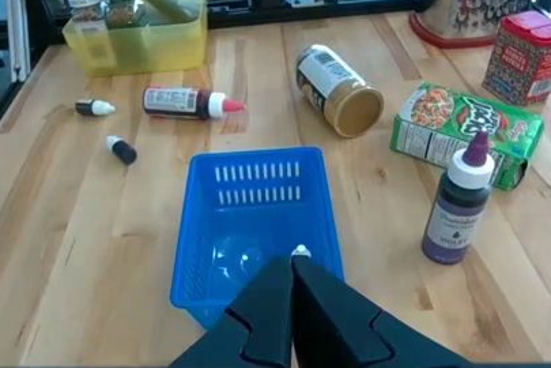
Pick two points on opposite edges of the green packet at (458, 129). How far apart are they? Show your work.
Physical span: about 12.2 cm
Opposite edges: (401, 109), (531, 156)
Span in the image = sqrt((531 - 401)^2 + (156 - 109)^2) = 138 px
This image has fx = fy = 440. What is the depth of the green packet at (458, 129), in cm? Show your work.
Depth = focal length * physical span / span in the image = 440 * 12.2 / 138 = 38.9 cm
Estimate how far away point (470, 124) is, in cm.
41.2
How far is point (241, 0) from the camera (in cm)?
72.6
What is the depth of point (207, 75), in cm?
59.9
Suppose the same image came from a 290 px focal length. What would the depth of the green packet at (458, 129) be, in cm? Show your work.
Depth = focal length * physical span / span in the image = 290 * 12.2 / 138 = 25.6 cm
